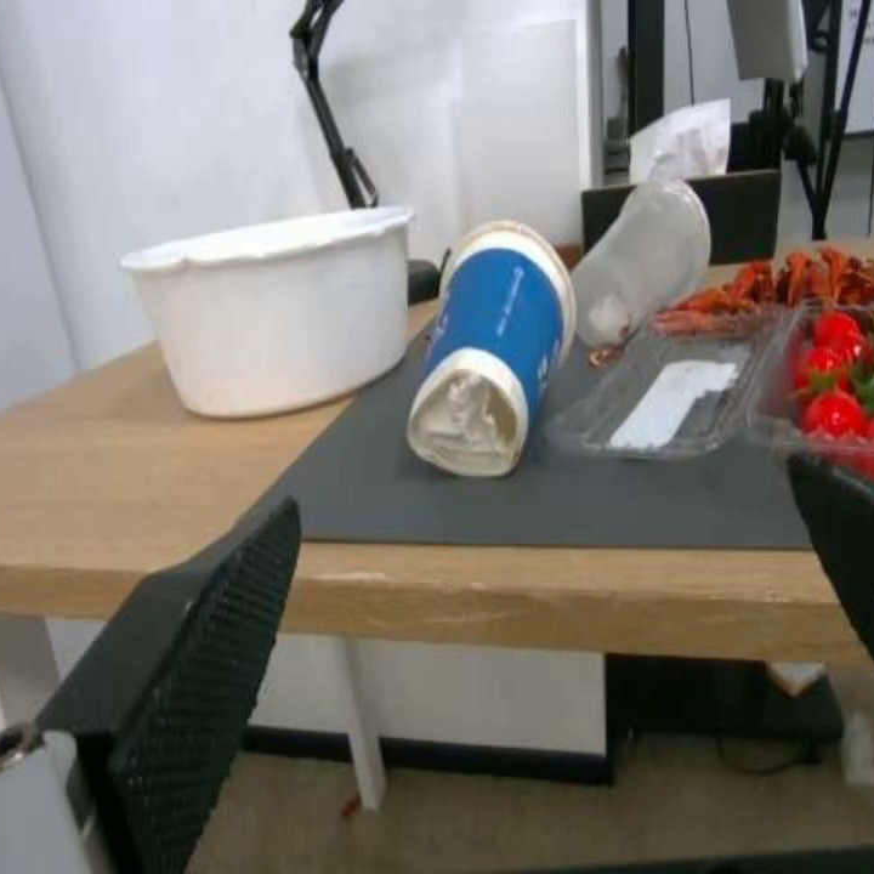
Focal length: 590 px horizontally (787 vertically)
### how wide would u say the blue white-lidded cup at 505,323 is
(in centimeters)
It's about 7.5 cm across.

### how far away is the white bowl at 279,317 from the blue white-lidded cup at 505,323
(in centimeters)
Roughly 17.9 cm.

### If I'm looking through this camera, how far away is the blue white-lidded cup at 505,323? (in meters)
0.321 m or so.

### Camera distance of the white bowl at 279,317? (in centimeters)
Roughly 41.0 cm.

